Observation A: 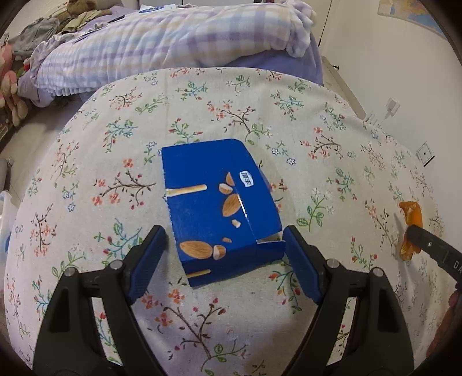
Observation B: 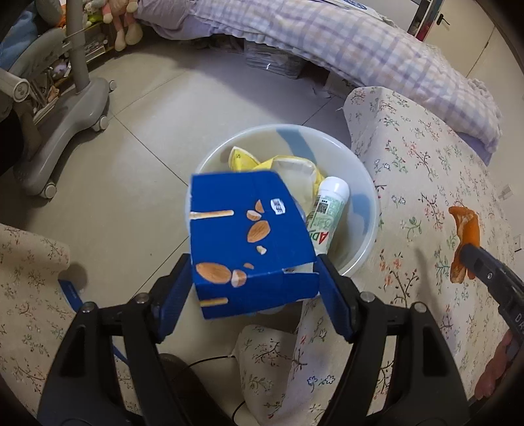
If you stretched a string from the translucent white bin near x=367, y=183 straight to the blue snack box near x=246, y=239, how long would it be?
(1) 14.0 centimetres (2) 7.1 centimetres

1

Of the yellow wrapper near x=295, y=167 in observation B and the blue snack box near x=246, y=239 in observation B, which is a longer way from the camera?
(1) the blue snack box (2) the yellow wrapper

2

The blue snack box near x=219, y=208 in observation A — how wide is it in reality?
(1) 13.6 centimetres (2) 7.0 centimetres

2

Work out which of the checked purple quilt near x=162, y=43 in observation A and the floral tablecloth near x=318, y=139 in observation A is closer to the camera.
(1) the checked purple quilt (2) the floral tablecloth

2

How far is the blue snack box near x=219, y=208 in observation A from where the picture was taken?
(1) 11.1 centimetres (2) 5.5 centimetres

1

